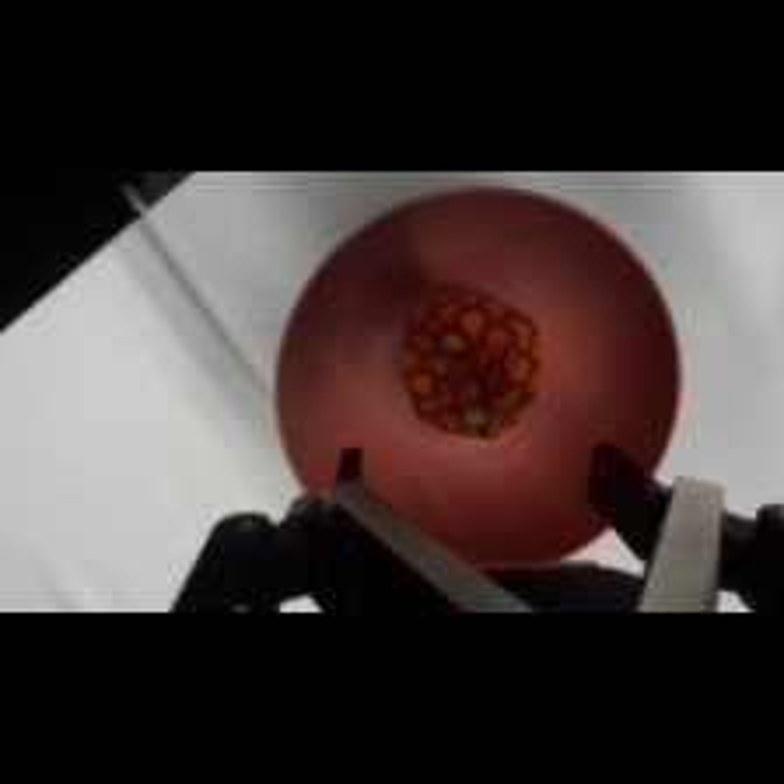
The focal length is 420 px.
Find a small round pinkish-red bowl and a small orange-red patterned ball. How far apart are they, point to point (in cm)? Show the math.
Small round pinkish-red bowl: pixel (351, 299), depth ≈ 20.8 cm
Small orange-red patterned ball: pixel (470, 362), depth ≈ 22.6 cm
Gap across the image ≈ 6.8 cm
Depth gap = 22.6 − 20.8 = 1.8 cm
Distance = √(gap across the image² + depth gap²) = √(6.8² + 1.8²) = 7.0 cm
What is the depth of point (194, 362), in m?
0.244
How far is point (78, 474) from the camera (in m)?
0.263
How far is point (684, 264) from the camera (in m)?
0.222
